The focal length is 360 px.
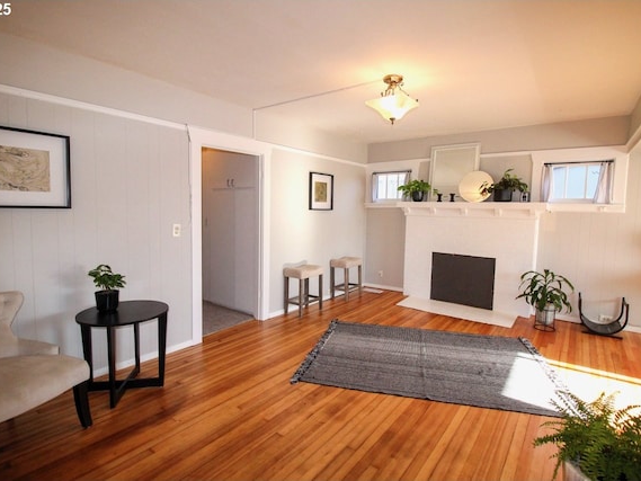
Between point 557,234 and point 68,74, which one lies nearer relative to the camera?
point 68,74

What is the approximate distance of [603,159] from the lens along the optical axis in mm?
4279

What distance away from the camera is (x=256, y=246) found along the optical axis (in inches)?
173

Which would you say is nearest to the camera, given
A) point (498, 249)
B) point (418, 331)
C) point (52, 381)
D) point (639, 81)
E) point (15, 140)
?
point (52, 381)

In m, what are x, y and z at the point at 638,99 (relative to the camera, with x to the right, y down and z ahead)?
(3.13, -1.39, 3.54)

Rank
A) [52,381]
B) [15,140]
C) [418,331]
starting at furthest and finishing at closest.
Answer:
[418,331], [15,140], [52,381]

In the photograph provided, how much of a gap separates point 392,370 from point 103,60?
3428 millimetres

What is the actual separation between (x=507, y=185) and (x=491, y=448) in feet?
11.6

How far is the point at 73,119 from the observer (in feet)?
8.72

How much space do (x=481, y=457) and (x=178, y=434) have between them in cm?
179

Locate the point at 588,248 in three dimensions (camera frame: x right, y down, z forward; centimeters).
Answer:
(329, 10, 442)

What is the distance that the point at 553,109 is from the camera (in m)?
3.96

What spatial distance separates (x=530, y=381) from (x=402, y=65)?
8.98ft

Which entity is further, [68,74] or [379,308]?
[379,308]

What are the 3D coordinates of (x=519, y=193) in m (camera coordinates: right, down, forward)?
(2.66, -0.63, 4.79)

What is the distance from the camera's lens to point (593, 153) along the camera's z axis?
433 cm

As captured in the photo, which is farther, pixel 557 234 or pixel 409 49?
pixel 557 234

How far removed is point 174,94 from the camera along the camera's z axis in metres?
3.27

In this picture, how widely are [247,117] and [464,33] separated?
2435mm

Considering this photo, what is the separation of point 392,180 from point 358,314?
2507mm

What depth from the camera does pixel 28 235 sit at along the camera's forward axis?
2.48 metres

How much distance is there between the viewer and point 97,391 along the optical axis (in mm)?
2655

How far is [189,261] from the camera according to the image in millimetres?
3540
